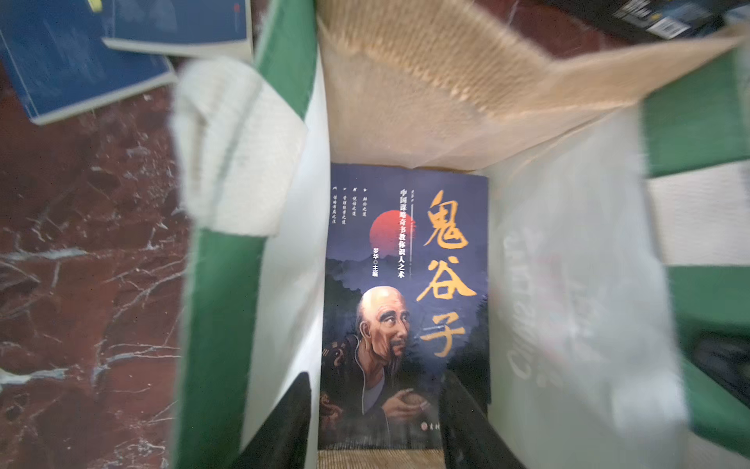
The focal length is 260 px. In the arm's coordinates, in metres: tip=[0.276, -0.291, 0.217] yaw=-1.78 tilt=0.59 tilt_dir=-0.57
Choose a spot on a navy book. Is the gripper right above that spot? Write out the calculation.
Navy book: pixel (404, 303)
Where the gripper would land: (340, 314)
Offset right in the image ≈ 0.052 m
Offset up in the image ≈ 0.006 m
Image right, in the arm's axes = (cos(yaw), sin(yaw)) = (cos(-1.78), sin(-1.78)) = (-0.208, -0.978)
Image up, in the arm's axes = (-sin(yaw), cos(yaw)) = (0.978, -0.208)
Move = offset right × image right + offset up × image up = 0.052 × (-0.208, -0.978) + 0.006 × (0.978, -0.208) = (-0.005, -0.052) m
Target = tip + move = (0.276, -0.291) + (-0.005, -0.052) = (0.271, -0.343) m
Distance to move = √((-0.005)² + (-0.052)²) = 0.052 m
Lined up (within 0.02 m)? 0.052 ≥ 0.02, so no
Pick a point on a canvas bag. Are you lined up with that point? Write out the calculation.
Canvas bag: pixel (443, 92)
Where the gripper would land: (340, 314)
Offset right in the image ≈ 0.027 m
Offset up in the image ≈ 0.103 m
Image right, in the arm's axes = (cos(yaw), sin(yaw)) = (cos(-1.78), sin(-1.78)) = (-0.208, -0.978)
Image up, in the arm's axes = (-sin(yaw), cos(yaw)) = (0.978, -0.208)
Move = offset right × image right + offset up × image up = 0.027 × (-0.208, -0.978) + 0.103 × (0.978, -0.208) = (0.095, -0.048) m
Target = tip + move = (0.276, -0.291) + (0.095, -0.048) = (0.371, -0.339) m
Distance to move = √(0.095² + (-0.048)²) = 0.106 m
Lined up (within 0.02 m)? 0.106 ≥ 0.02, so no
